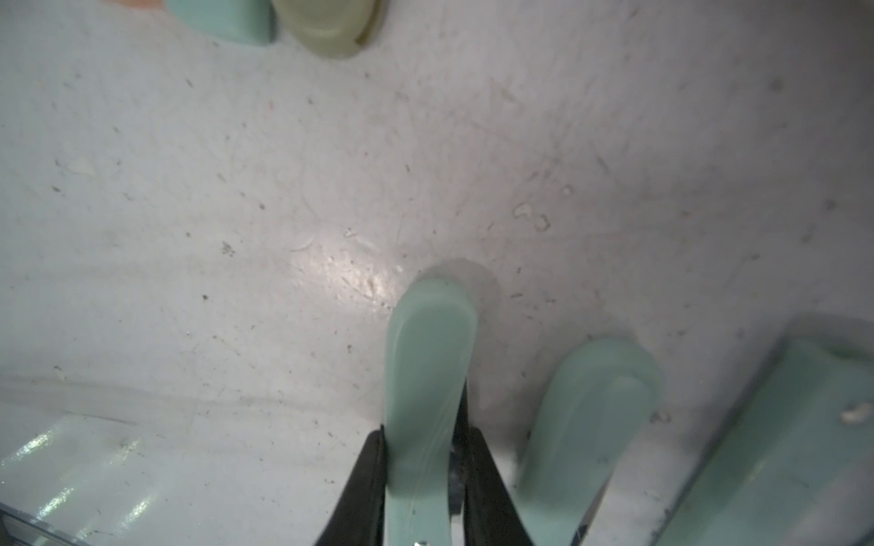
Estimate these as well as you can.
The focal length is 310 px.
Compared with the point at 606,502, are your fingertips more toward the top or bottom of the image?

Top

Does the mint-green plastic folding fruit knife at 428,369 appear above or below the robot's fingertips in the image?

Above

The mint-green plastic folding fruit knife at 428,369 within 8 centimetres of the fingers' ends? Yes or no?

Yes

